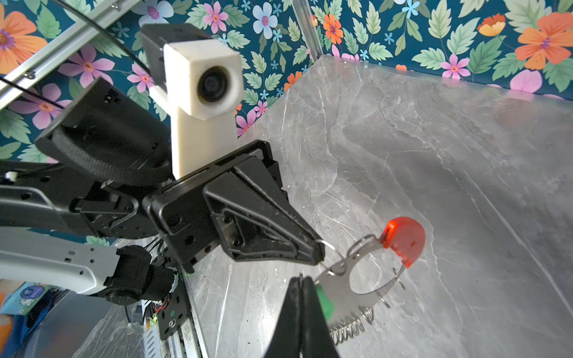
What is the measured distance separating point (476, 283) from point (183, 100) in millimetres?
381

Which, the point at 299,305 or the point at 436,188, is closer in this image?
the point at 299,305

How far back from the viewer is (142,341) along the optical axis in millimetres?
424

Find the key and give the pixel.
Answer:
(324, 302)

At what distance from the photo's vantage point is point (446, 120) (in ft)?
1.327

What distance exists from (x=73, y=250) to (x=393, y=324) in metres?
0.505

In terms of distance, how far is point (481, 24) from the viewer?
0.368 meters

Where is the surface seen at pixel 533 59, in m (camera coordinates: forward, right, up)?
(0.347, 0.405, 0.186)

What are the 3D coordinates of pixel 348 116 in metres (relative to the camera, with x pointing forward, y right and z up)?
(0.520, 0.124, 0.135)

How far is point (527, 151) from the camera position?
1.051 ft

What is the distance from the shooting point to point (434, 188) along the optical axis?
1.144 ft

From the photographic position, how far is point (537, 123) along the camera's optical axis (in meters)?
0.334

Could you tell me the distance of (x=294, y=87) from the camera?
694 millimetres

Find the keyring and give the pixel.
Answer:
[357,280]

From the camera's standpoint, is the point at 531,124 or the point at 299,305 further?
the point at 531,124

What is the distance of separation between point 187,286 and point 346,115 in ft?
1.779

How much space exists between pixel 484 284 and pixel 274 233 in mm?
312

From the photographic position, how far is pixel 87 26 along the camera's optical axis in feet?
1.354

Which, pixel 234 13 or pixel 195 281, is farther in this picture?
pixel 234 13
